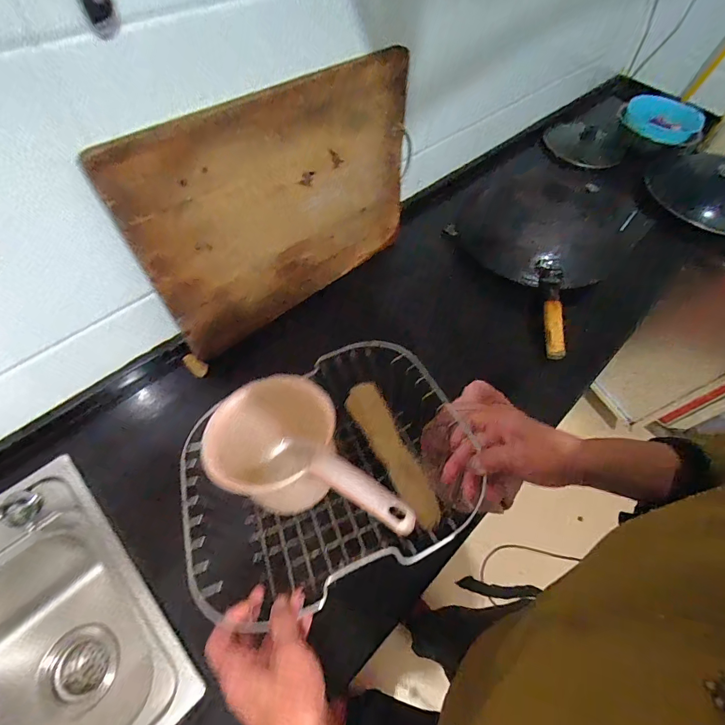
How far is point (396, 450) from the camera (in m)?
0.49
